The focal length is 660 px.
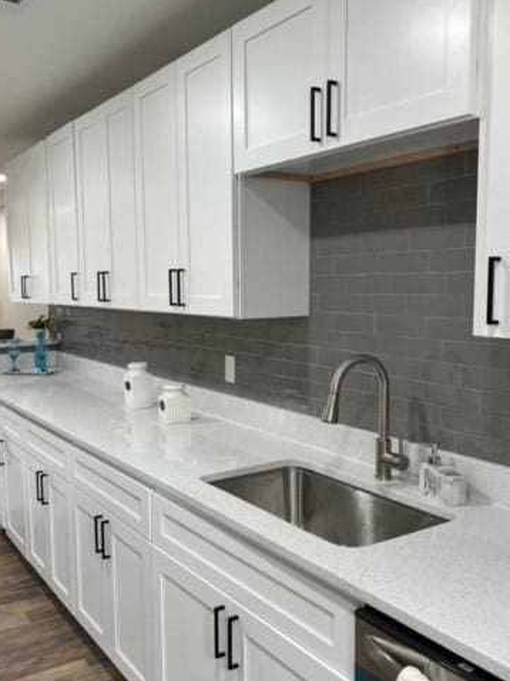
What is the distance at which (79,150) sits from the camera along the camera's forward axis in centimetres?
324

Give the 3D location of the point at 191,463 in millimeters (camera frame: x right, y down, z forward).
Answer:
(-210, 407, 2157)

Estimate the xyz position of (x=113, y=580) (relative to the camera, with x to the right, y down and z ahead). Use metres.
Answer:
(-0.51, 0.87, 2.36)

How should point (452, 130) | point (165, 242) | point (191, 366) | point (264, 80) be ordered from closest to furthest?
point (452, 130)
point (264, 80)
point (165, 242)
point (191, 366)

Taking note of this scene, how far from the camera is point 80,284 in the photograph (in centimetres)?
337

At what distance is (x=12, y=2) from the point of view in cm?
234

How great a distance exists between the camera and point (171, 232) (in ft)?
8.27

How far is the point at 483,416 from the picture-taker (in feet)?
5.78

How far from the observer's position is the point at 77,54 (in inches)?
112

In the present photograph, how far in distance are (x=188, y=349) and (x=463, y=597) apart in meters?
2.05

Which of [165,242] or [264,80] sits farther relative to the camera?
[165,242]

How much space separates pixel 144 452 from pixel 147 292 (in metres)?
0.74

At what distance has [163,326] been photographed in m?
3.33

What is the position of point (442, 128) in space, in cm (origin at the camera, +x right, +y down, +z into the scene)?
(43, -48, 152)

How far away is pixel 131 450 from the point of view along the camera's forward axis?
7.62ft

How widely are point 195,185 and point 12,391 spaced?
199 centimetres

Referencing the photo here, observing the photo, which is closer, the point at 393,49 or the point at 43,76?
the point at 393,49

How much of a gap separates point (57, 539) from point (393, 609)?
205 centimetres

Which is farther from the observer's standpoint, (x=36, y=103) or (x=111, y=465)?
(x=36, y=103)

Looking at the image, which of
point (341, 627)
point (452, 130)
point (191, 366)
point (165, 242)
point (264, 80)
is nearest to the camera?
point (341, 627)

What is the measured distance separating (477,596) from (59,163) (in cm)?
302

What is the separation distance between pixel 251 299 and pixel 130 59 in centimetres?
141

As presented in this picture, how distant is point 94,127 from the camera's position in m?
3.06
